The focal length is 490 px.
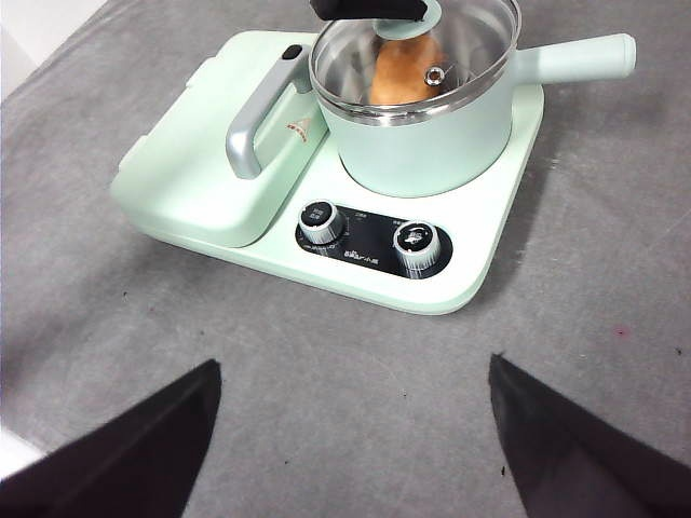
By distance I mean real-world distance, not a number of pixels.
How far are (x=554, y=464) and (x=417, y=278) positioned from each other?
0.270 m

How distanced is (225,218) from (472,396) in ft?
0.786

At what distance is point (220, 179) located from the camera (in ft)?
1.395

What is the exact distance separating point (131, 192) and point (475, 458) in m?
0.366

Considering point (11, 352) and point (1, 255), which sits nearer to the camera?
point (11, 352)

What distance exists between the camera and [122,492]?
80 mm

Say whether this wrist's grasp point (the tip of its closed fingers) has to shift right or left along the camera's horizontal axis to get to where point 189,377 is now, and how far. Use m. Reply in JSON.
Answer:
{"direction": "left", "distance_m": 0.038}

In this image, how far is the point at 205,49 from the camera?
28.62 inches

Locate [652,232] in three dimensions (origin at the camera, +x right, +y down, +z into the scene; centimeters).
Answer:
(24.0, -2.0, 39.3)

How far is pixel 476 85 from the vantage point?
328 mm

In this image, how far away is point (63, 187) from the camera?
2.049 feet

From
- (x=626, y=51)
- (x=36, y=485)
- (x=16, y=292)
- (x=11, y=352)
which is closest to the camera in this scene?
(x=36, y=485)

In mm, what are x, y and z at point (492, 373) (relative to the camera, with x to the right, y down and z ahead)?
(34, 29, 120)

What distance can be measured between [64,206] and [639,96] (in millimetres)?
653

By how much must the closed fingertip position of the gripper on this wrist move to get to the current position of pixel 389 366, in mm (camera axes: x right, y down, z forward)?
(27, 57, 263)

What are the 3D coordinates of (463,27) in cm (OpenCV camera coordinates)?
(8.7, -18.3, 38.8)

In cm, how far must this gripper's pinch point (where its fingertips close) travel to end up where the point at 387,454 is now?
25.4

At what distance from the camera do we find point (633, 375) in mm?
340

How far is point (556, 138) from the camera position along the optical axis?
470 mm

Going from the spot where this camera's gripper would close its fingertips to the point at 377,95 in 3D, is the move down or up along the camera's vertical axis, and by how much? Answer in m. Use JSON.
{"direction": "up", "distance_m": 0.151}

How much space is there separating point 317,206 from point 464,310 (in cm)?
14.7

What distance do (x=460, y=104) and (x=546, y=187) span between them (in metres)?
0.155

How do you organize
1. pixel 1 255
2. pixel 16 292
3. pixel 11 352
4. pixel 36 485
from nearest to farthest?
pixel 36 485 → pixel 11 352 → pixel 16 292 → pixel 1 255

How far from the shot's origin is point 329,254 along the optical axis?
1.283 ft

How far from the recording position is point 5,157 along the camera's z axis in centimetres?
69.9

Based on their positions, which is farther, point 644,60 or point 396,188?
point 644,60
